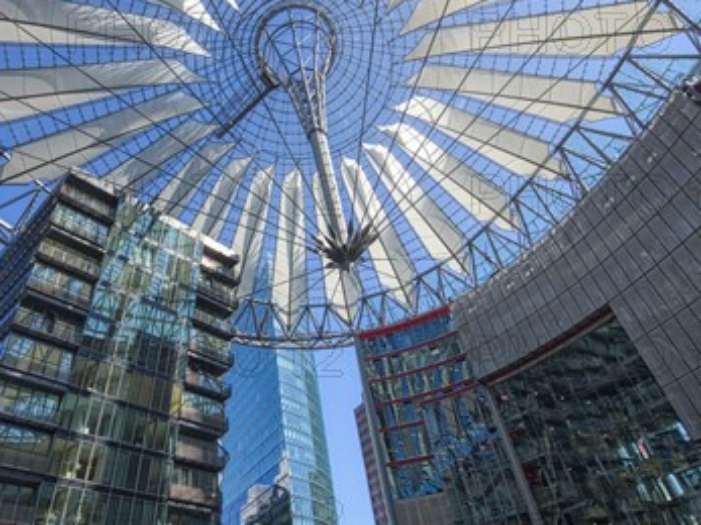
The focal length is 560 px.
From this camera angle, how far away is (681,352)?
30565 millimetres

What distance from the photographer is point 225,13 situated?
30.9 metres

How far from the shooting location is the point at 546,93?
34.1 metres

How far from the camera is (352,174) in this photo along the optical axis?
40671mm

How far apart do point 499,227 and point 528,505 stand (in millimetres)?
19028

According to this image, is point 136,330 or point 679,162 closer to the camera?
point 679,162

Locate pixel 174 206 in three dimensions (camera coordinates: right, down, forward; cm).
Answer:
(-1327, -417, 4023)

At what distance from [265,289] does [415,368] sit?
14.7 meters

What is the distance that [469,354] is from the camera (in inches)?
1772

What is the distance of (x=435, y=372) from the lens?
1882 inches

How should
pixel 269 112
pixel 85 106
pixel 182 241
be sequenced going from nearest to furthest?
pixel 85 106 → pixel 269 112 → pixel 182 241

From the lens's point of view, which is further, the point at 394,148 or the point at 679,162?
the point at 394,148

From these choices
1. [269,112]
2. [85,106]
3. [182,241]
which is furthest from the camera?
[182,241]

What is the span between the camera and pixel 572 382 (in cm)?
4111

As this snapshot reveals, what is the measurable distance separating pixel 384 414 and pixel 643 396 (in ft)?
62.7

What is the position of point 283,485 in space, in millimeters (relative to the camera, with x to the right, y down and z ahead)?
(-8281, 26707, 66871)

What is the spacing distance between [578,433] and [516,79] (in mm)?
23421

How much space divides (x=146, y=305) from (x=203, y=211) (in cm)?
835

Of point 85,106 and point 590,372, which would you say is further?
point 590,372

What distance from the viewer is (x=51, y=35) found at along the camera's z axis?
25156mm

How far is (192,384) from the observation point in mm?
39761

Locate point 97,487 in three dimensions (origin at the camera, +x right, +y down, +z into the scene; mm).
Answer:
(-14449, 12888, 30261)

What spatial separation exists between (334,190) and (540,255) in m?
17.7
